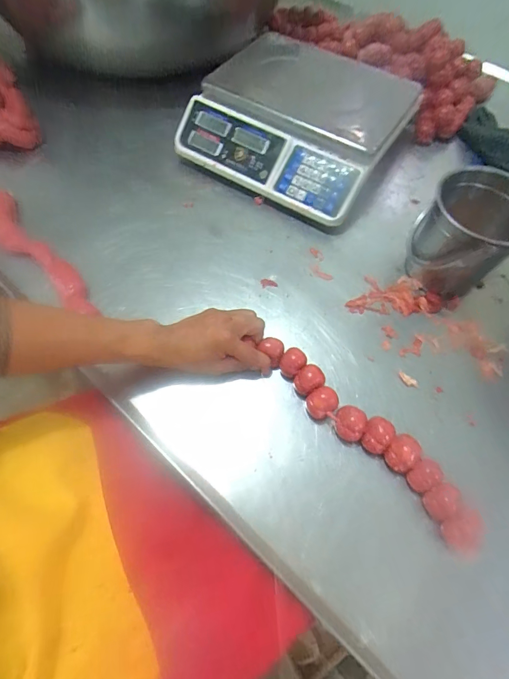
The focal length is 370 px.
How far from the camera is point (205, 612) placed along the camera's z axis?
381mm

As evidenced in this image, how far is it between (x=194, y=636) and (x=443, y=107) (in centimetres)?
87.3

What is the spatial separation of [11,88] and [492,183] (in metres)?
0.833

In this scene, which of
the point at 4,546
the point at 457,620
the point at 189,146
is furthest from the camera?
the point at 189,146

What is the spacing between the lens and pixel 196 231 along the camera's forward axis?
1.966 feet

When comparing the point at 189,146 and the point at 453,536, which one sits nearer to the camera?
the point at 453,536

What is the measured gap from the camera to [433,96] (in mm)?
690

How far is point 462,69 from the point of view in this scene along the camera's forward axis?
0.709 meters

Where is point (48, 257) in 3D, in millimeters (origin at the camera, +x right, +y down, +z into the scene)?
(-306, -122, 550)

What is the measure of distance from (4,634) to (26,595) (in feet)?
0.094

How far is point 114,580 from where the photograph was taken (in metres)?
0.374

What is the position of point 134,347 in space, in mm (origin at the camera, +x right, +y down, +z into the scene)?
(-137, 9, 424)

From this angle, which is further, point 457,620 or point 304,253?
point 304,253

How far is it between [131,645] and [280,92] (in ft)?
2.909

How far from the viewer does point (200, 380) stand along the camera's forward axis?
48.9 cm

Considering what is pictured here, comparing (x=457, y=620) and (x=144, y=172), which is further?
(x=144, y=172)

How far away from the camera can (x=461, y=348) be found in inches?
20.02

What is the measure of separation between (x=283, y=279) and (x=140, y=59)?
633mm

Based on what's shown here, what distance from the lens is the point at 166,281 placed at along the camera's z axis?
0.578 metres

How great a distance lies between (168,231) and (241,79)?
336 mm

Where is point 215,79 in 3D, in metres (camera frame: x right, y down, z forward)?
(-0.070, -0.464, 0.660)

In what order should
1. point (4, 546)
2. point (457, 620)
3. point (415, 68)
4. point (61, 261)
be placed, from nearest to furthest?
point (4, 546) < point (457, 620) < point (61, 261) < point (415, 68)

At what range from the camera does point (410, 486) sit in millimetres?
429
